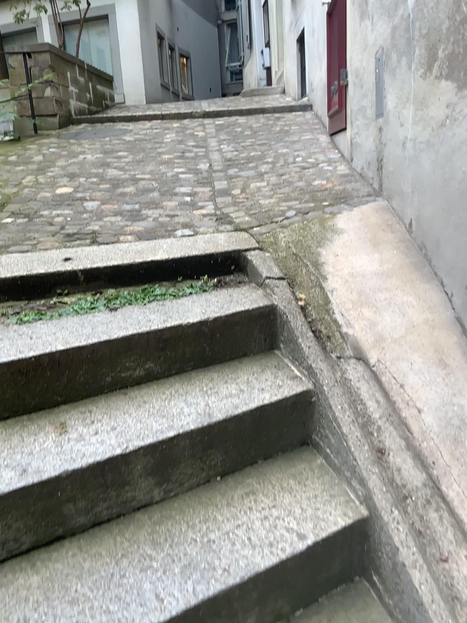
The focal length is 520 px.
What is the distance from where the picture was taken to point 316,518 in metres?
1.23

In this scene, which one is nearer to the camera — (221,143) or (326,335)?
(326,335)

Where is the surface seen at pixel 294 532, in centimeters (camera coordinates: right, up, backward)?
(14, -52, -119)

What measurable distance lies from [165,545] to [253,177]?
2.45 metres

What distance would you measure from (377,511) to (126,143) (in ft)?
13.1

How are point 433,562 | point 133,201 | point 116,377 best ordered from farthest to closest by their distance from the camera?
1. point 133,201
2. point 116,377
3. point 433,562

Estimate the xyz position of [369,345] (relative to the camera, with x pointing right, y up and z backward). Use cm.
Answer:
(42, -13, -159)

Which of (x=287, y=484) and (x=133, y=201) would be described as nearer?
(x=287, y=484)

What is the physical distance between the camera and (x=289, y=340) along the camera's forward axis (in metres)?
1.71

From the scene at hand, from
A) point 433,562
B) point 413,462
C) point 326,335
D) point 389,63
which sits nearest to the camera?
point 433,562

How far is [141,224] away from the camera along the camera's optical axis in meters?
2.51

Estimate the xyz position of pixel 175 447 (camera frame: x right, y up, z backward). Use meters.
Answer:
(-0.15, -0.37, -1.33)

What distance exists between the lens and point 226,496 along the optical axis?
4.33ft

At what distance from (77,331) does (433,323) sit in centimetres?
107

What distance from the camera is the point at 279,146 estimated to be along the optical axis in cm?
400

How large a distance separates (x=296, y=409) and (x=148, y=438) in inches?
18.1

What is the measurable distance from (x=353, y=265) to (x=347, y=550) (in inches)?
41.4

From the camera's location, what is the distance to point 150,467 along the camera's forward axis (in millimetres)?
1306

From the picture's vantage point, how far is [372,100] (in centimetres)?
275

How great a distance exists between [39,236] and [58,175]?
1.34 m

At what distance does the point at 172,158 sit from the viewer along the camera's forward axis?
3.88 m

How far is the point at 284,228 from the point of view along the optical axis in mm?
2359

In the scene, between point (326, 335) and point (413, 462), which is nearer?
point (413, 462)
